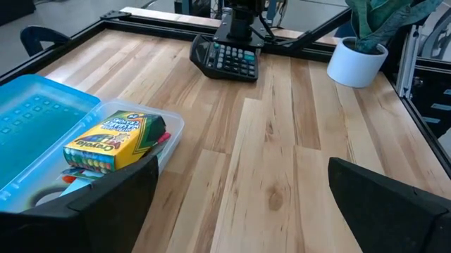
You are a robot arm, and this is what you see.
(1) The yellow-green crayon box at (115,140): how far in front of the fingers, along the direction the hand points?
Solution: I'd say 14.6 centimetres.
(2) How much do the fingers need to go left or right to get in line with the yellow-green crayon box at (115,140)?
Solution: 13.9 centimetres left to line up with the yellow-green crayon box at (115,140).
